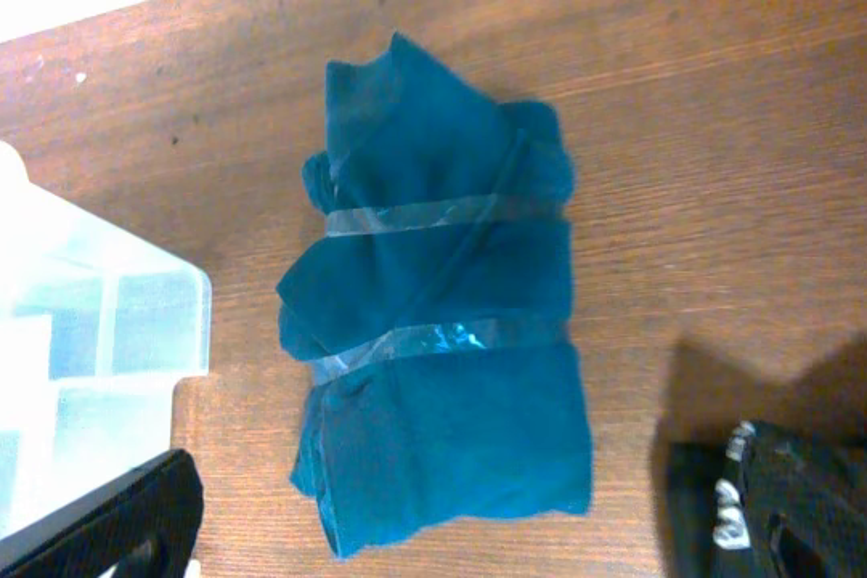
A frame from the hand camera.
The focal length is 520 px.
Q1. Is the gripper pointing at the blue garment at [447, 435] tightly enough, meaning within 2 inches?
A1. no

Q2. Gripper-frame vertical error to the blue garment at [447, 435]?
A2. 2.7 inches down

